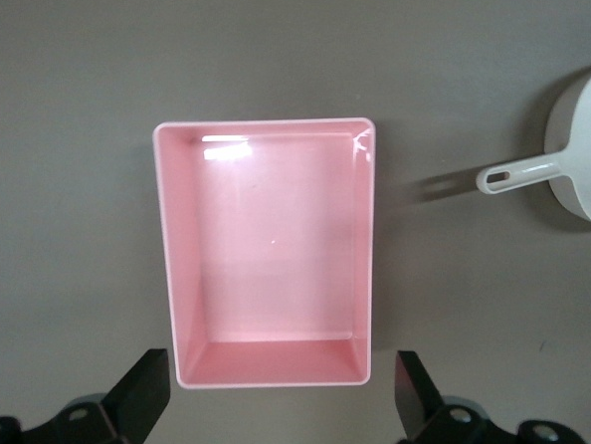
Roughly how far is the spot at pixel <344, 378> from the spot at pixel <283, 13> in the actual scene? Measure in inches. 18.6 inches.
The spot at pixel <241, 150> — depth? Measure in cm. 52.7 centimetres.
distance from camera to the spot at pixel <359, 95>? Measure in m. 0.513 metres.
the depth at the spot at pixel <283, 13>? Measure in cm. 49.8 centimetres.
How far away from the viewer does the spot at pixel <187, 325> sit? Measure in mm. 502 millimetres.
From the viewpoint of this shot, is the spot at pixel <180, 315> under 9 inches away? Nope.
